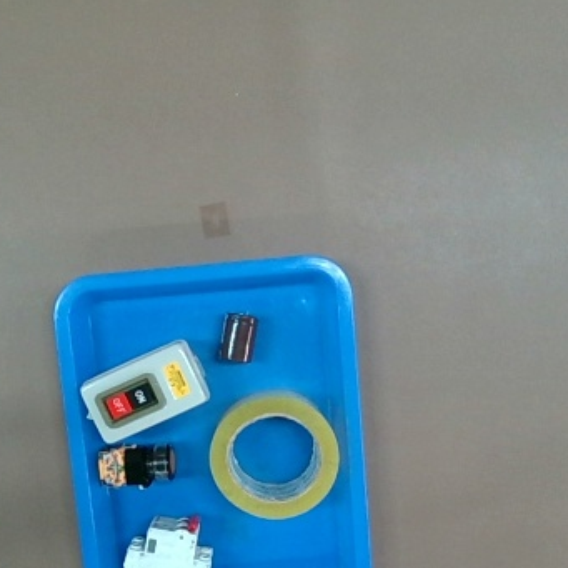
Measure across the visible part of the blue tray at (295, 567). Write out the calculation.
Actual size ≈ 26.2 cm
Edge pixels: (72, 458), (362, 432)
Apparent size = √((362 - 72)² + (458 - 432)²) = 291 px
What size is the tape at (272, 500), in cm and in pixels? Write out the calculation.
Actual size ≈ 11.3 cm
Edge pixels: (228, 411), (319, 501)
Apparent size = √((319 - 228)² + (501 - 411)²) = 128 px
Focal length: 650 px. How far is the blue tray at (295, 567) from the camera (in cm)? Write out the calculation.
Depth = focal length · actual size / apparent size = 650 · 26.2 / 291 = 58.5 cm
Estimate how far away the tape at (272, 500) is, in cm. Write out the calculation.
Depth = focal length · actual size / apparent size = 650 · 11.3 / 128 = 57.4 cm
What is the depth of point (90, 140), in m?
0.578
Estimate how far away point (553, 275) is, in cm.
59.2
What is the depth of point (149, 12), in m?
0.565
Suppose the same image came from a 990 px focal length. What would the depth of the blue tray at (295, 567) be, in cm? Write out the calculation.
Depth = focal length · actual size / apparent size = 990 · 26.2 / 291 = 89.1 cm
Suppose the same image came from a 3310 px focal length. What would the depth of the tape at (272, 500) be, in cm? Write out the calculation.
Depth = focal length · actual size / apparent size = 3310 · 11.3 / 128 = 292.2 cm
